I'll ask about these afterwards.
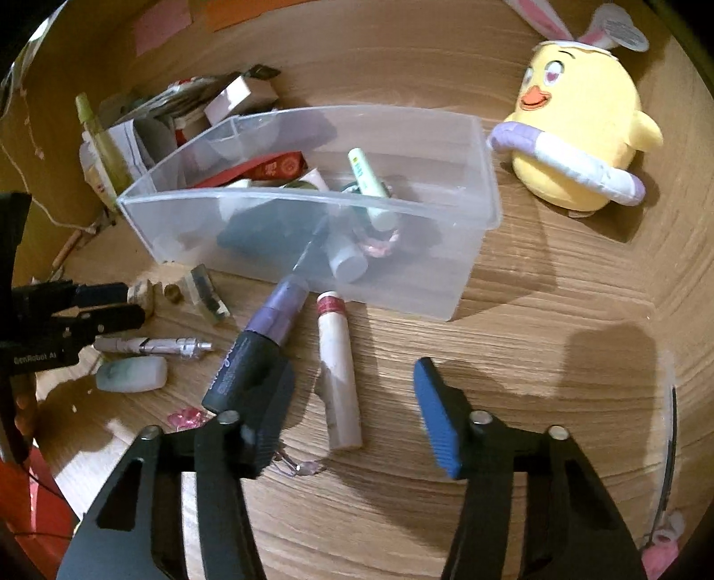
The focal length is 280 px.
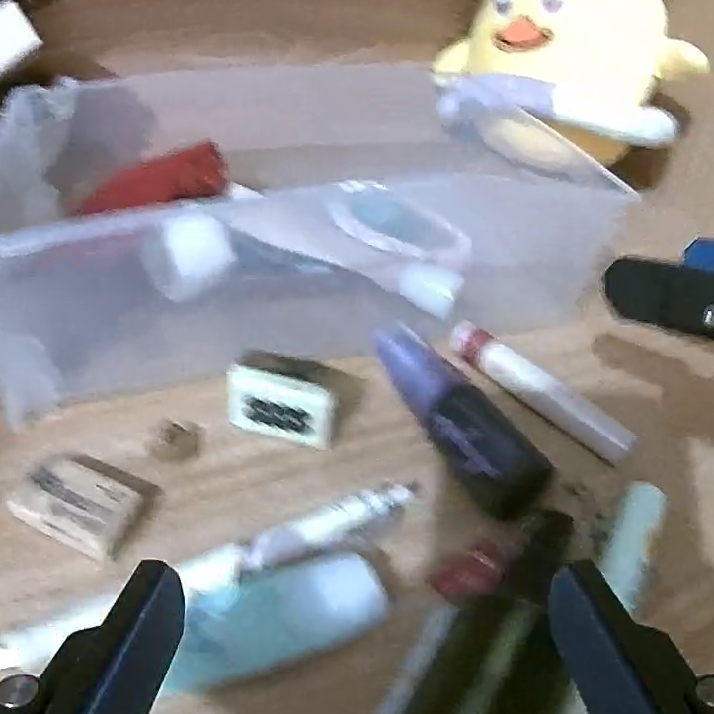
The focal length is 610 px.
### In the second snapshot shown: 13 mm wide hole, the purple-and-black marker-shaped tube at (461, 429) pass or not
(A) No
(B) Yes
(A)

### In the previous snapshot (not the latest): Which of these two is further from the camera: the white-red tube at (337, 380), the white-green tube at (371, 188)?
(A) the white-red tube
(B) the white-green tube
(B)

